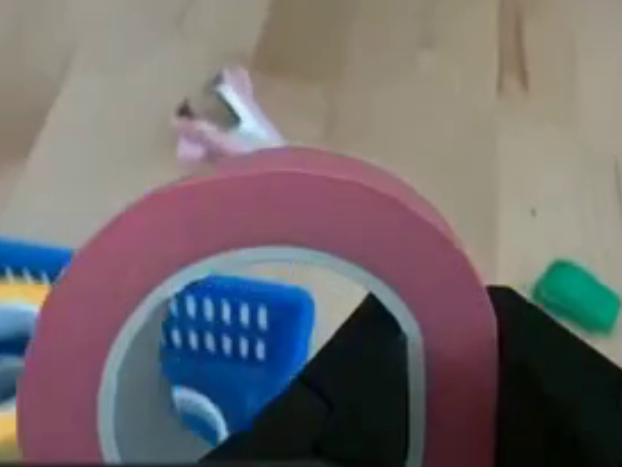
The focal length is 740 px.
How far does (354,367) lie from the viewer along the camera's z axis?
0.077 m

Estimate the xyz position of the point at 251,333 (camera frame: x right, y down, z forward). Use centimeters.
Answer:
(-2.3, 4.0, 30.5)

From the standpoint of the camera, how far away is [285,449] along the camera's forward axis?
0.062 metres

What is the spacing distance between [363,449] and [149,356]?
0.166ft

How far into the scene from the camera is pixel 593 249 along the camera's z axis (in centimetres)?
37.0

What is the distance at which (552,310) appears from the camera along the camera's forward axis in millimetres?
348

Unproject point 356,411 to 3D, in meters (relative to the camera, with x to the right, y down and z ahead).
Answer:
(0.004, 0.016, 0.068)

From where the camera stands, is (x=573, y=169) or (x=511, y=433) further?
(x=573, y=169)

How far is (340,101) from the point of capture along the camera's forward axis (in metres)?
0.409

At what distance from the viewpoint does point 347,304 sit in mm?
345

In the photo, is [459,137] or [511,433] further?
[459,137]

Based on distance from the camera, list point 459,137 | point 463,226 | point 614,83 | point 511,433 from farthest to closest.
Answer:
point 614,83 → point 459,137 → point 463,226 → point 511,433

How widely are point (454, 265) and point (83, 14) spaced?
1.283ft

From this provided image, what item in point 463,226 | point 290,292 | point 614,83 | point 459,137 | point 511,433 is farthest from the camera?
point 614,83

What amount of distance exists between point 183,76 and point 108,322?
0.333 metres

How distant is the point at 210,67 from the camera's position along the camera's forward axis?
415mm

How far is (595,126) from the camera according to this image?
41.3 cm

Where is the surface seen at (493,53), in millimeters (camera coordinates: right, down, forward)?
(111, -110, 437)

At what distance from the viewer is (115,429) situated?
0.097 metres

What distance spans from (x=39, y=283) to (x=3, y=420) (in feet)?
0.173

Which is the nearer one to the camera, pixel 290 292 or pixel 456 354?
pixel 456 354

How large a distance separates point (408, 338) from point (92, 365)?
40 mm

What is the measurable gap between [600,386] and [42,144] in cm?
35.4
